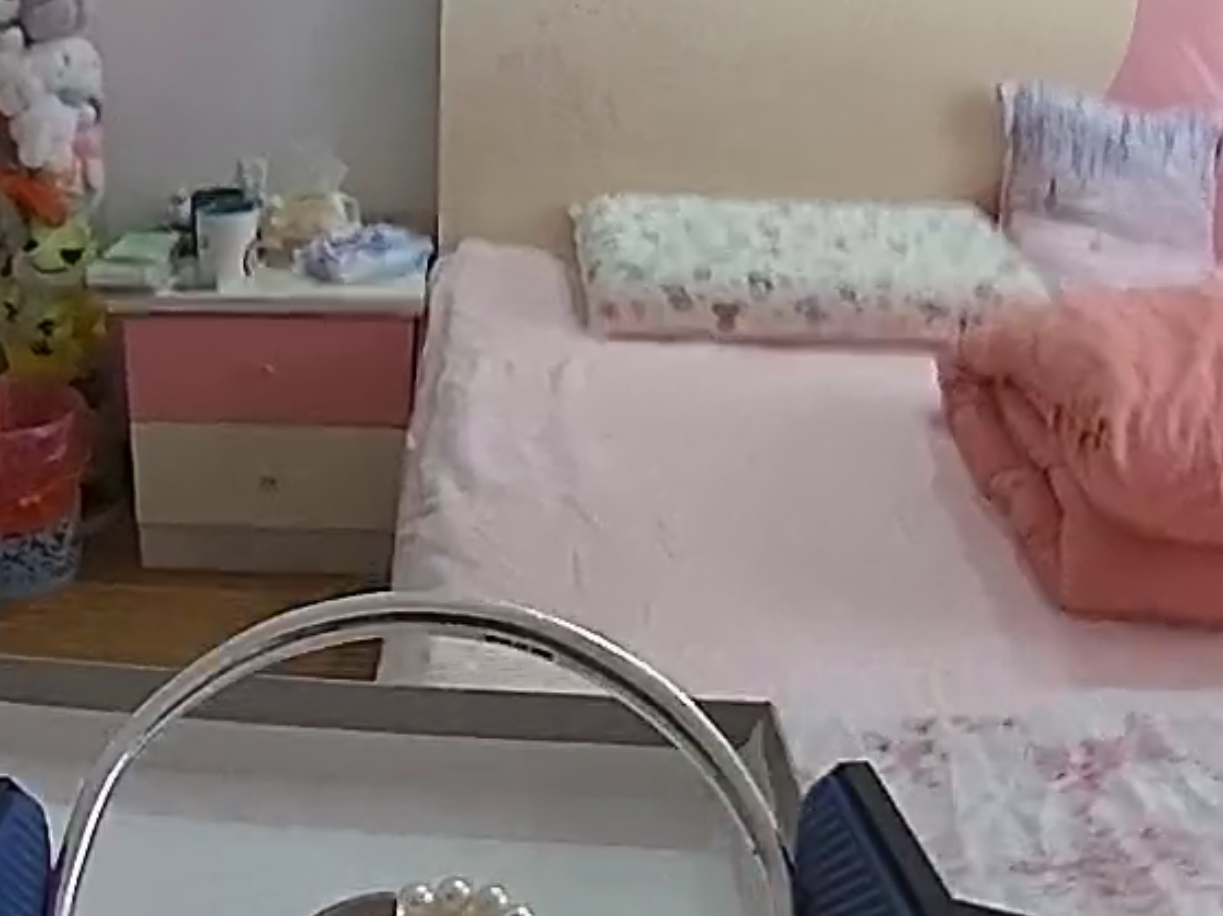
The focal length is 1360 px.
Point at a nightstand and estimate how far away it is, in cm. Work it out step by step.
Pixel: (266, 402)
Endpoints: (261, 571), (265, 279)
Size in the image = √((265 - 261)² + (571 - 279)²) = 292 px
Physical size ≈ 46.2 cm
Distance = focal length · physical size / size in the image = 1360 · 46.2 / 292 = 215.2 cm
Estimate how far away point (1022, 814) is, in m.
0.37
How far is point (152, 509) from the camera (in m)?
2.11
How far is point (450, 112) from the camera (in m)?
2.15
